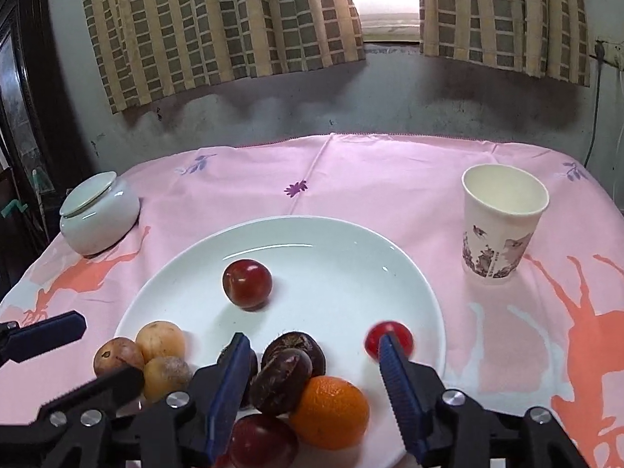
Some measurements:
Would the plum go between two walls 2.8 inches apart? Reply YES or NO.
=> YES
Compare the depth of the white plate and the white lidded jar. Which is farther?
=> The white lidded jar
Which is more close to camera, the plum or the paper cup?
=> The paper cup
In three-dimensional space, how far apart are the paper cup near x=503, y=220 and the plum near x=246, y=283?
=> 7.7 inches
